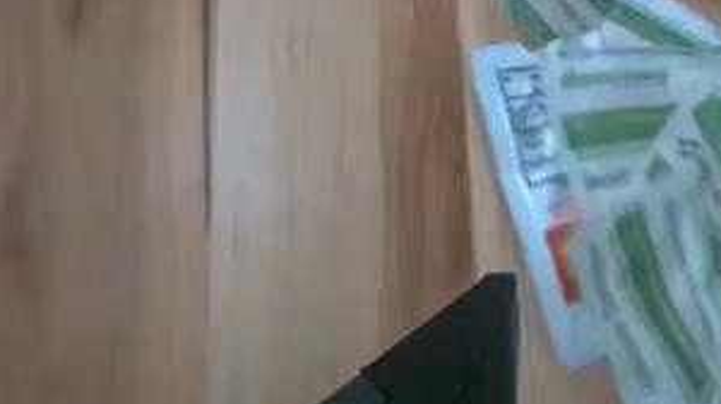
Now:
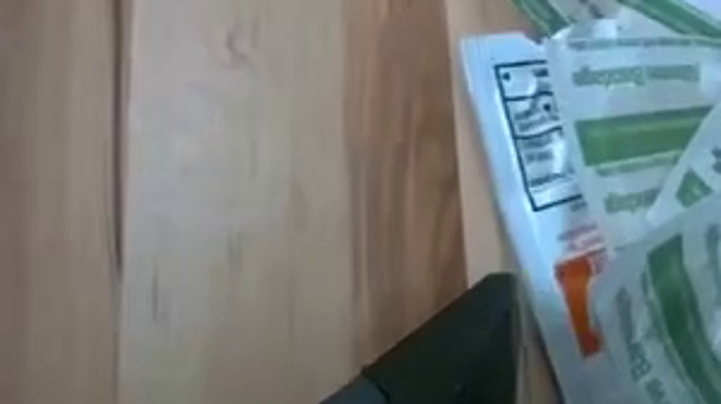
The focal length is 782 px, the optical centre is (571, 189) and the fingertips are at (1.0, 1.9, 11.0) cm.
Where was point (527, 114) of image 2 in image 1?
[523, 110]
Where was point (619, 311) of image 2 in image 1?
[593, 266]
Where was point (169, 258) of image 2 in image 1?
[245, 221]
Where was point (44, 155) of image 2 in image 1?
[154, 140]
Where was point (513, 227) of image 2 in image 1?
[511, 200]
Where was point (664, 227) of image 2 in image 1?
[634, 201]
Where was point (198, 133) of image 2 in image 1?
[265, 120]
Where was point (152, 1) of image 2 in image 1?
[231, 18]
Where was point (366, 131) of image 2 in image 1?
[396, 123]
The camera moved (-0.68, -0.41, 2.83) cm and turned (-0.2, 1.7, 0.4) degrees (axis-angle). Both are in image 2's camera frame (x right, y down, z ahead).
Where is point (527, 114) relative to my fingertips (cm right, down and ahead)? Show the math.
Match in image 1: (523, 110)
Lens distortion: small
Corrected for the turn = (523, 110) rotated by (0.2, -1.7, -0.4) degrees = (499, 107)
Parallax in x = 499 - 527 = -28 px
Pixels from centre = 499 - 571 = -72 px
Depth = (focal length × move right - pixels from centre × move ahead) / parallax = (782 × (-0.68) - (-72) × 2.83) / (-28) = (-531.76 - (-203.76)) / (-28) = -328 / (-28) = 11.7 cm
Right of the camera = (x - centre x) × depth / focal length = (527 - 571) × 11.7 / 782 = -0.7 cm
Down from the camera = (y - centre y) × depth / focal length = (114 - 189) × 11.7 / 782 = -1.1 cm
Offset = (right, down, depth) - fingertips = (-0.7, -1.1, 11.7) - (1.0, 1.9, 11.0) = (-1.7, -3.0, 0.7) cm
Would the fingertips close on that exact spot? no
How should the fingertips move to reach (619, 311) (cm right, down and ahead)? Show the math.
Match in image 1: (593, 266)
Lens distortion: small
Corrected for the turn = (593, 266) rotated by (0.2, -1.7, -0.4) degrees = (570, 263)
Parallax in x = 570 - 619 = -49 px
Pixels from centre = 570 - 571 = -1 px
Depth = (focal length × move right - pixels from centre × move ahead) / parallax = (782 × (-0.68) - (-1) × 2.83) / (-49) = (-531.76 - (-2.83)) / (-49) = -528.93 / (-49) = 10.8 cm
Right of the camera = (x - centre x) × depth / focal length = (619 - 571) × 10.8 / 782 = 0.7 cm
Down from the camera = (y - centre y) × depth / focal length = (311 - 189) × 10.8 / 782 = 1.7 cm
Offset = (right, down, depth) - fingertips = (0.7, 1.7, 10.8) - (1.0, 1.9, 11.0) = (-0.3, -0.2, -0.2) cm
Would the fingertips close on that exact spot? yes
